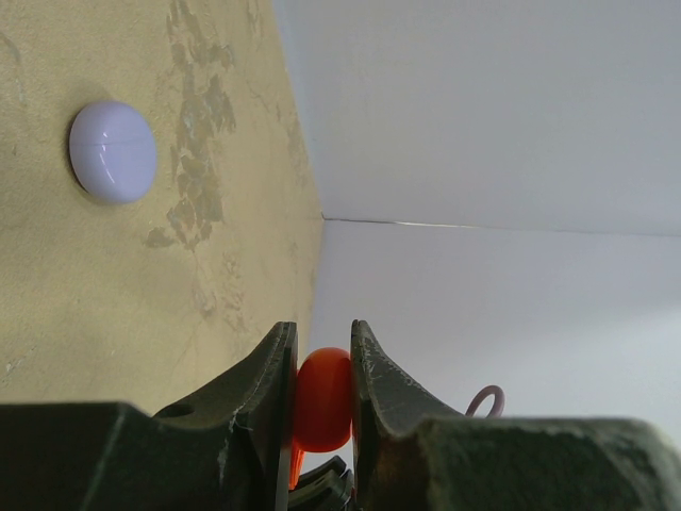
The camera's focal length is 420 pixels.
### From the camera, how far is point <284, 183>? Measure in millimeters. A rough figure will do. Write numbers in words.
five hundred sixty-eight millimetres

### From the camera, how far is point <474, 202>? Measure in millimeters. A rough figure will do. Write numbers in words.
eight hundred forty-two millimetres

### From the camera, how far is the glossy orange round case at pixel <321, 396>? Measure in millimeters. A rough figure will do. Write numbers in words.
one hundred nineteen millimetres

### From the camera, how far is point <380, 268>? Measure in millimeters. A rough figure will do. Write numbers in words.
eight hundred ninety-nine millimetres

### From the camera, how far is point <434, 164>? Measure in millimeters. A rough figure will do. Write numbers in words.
seven hundred forty-four millimetres

